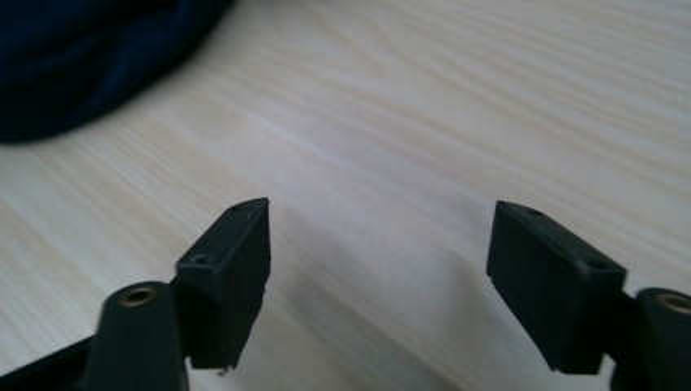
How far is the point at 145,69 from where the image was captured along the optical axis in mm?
157

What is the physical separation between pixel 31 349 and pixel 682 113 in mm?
249

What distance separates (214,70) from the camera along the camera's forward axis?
162 mm

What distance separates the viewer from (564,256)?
66 mm

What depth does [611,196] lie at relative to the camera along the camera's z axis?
0.126 m

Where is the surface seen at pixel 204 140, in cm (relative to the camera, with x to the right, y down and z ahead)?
(-5.7, -2.2, 14.5)

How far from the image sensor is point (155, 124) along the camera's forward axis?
150 millimetres

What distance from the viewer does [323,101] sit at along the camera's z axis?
15.1 centimetres

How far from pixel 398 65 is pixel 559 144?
7.4 centimetres

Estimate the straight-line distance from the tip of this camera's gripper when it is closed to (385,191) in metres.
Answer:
0.021

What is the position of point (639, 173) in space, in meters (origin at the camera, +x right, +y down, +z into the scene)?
(0.109, -0.008, 0.130)

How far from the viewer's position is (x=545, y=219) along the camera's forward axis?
0.081 metres

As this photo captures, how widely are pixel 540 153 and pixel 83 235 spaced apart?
0.568 ft

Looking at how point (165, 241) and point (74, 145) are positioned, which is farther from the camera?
point (74, 145)

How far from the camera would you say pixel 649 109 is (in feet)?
0.467

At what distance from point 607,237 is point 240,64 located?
0.532 ft

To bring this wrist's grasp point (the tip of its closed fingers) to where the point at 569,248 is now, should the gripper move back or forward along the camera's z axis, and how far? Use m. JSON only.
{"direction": "back", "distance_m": 0.045}

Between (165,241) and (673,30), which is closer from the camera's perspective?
(165,241)

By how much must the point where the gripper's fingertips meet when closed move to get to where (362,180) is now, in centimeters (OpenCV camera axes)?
(-0.2, -1.2, 2.1)

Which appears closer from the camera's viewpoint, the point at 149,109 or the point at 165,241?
the point at 165,241

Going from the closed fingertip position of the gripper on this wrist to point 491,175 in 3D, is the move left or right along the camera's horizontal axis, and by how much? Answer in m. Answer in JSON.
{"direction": "right", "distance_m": 0.046}

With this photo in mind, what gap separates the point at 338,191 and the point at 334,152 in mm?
17

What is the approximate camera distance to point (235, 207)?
8.9 centimetres

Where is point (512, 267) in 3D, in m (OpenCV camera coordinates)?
(0.039, 0.017, 0.082)

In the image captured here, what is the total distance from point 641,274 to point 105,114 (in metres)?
0.213
